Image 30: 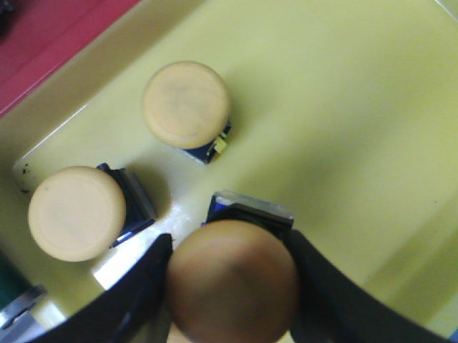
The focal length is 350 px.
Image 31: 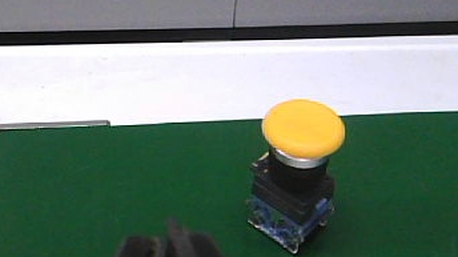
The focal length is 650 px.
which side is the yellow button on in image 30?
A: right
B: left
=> B
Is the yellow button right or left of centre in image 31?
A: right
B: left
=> A
